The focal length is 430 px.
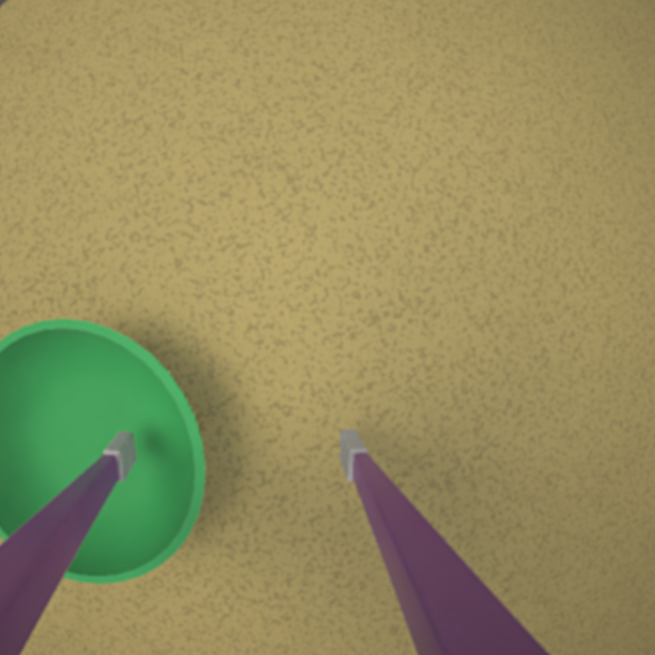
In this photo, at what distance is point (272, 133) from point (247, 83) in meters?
0.03

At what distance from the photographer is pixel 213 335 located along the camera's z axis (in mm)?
147

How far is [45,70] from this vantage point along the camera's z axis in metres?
0.14

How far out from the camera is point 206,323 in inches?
5.79

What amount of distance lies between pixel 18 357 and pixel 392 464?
13.9cm

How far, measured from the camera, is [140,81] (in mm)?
148

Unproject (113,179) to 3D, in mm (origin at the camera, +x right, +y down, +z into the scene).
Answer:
(-82, -57, 144)

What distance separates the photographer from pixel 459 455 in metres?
0.16

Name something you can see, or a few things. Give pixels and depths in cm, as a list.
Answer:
- bowl (65, 425): 13.3 cm

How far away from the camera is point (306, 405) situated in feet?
0.50

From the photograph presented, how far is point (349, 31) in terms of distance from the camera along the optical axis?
163mm

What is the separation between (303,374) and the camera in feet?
0.50

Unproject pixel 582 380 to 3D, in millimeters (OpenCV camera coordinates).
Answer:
(116, 25, 171)
